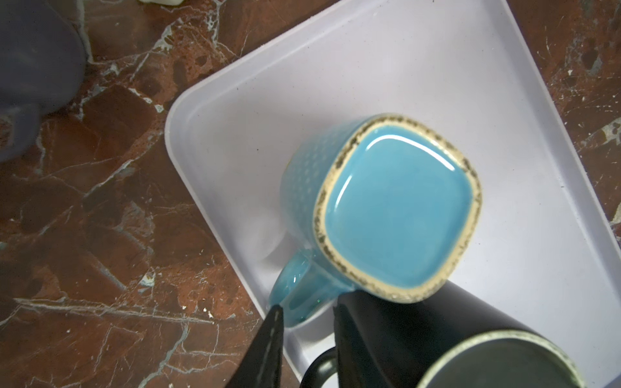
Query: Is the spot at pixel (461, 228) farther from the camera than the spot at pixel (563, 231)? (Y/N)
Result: N
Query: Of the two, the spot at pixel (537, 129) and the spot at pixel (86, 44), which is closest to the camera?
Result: the spot at pixel (86, 44)
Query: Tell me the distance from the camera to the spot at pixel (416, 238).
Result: roughly 2.7 inches
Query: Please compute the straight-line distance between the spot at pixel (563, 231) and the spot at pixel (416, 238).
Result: roughly 8.6 inches
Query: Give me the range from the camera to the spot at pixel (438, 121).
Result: roughly 6.9 inches
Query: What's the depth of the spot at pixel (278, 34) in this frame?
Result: roughly 6.6 inches
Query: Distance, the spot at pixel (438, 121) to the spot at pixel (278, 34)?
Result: roughly 5.6 inches
